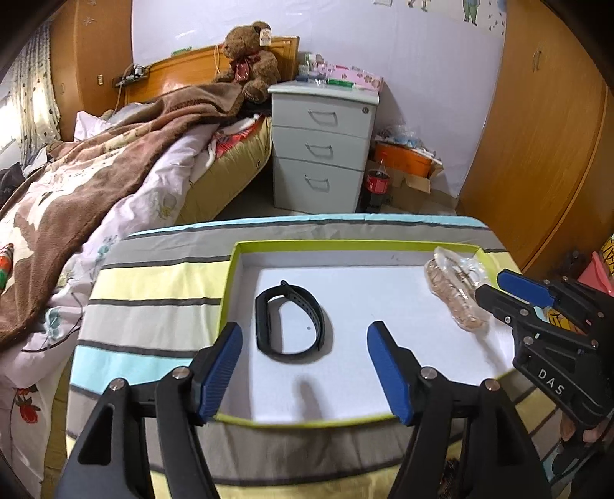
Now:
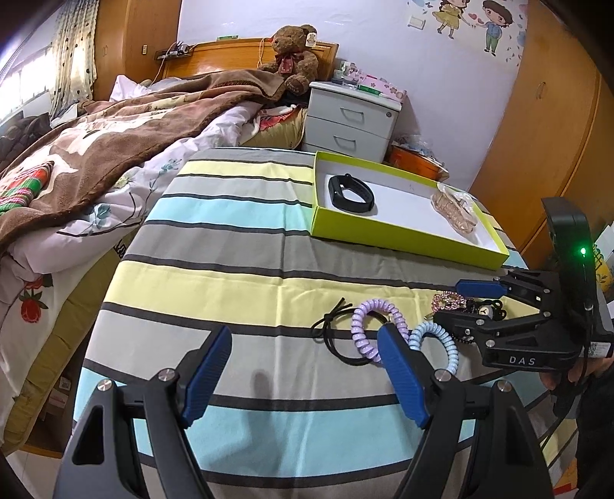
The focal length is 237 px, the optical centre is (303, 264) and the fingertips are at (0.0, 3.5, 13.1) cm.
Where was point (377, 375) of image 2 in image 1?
out of view
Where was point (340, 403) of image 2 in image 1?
out of view
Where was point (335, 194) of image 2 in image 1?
[260, 334]
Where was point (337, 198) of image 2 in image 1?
[263, 344]
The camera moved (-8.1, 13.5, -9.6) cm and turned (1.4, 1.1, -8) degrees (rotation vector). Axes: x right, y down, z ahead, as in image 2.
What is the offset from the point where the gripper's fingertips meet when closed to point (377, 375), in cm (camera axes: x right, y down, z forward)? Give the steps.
In image 1: out of view, so can't triangulate
Estimated depth ~ 14.8 cm
Right of the camera ~ 5.2 cm
Down from the camera ~ 7.8 cm
Offset = (right, down, depth) - fingertips = (5.2, 7.8, 14.8) - (0.0, 3.5, 13.1) = (5.2, 4.3, 1.7) cm
If I closed now, would that point be between the fingertips? no
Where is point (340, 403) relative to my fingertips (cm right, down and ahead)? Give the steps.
In image 1: out of view, so can't triangulate
Estimated depth ~ 13.1 cm
Right of the camera ~ 2.3 cm
Down from the camera ~ 8.9 cm
Offset = (right, down, depth) - fingertips = (2.3, 8.9, 13.1) - (0.0, 3.5, 13.1) = (2.3, 5.4, 0.0) cm
If I closed now, would that point be between the fingertips? no
